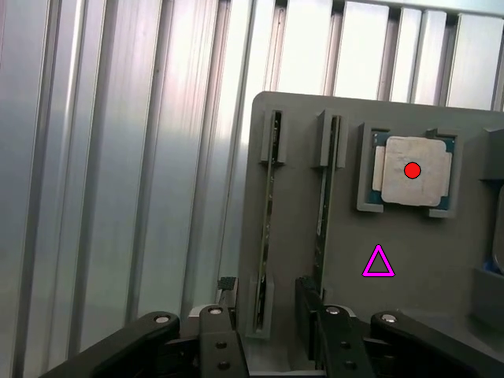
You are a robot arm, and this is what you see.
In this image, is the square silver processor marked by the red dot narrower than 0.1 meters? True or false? true
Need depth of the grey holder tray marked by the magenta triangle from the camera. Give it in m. 0.210 meters
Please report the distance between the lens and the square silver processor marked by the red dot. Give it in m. 0.196 meters
